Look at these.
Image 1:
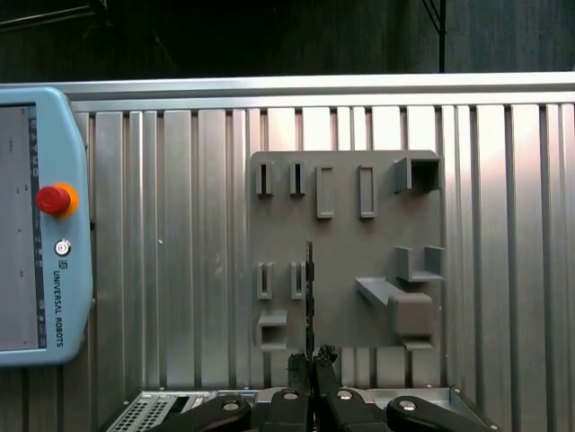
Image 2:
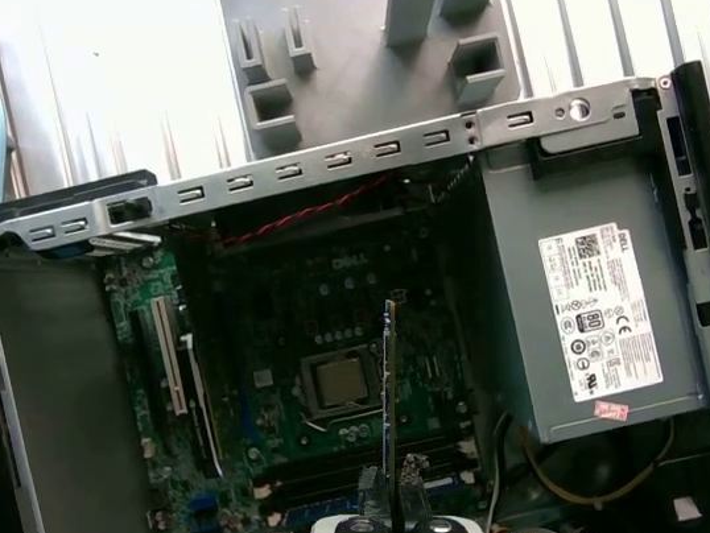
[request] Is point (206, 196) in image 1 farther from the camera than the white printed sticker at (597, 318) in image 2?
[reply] yes
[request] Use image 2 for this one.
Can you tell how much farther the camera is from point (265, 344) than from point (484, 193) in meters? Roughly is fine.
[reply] 0.14
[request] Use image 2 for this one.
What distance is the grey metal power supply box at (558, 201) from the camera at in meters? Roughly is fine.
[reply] 0.24
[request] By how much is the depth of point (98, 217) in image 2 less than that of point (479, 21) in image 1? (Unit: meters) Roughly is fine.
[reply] 1.01
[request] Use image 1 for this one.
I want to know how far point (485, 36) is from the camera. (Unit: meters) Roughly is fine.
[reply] 1.24
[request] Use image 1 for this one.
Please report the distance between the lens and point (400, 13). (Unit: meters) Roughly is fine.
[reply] 1.24
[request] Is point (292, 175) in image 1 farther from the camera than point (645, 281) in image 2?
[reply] yes
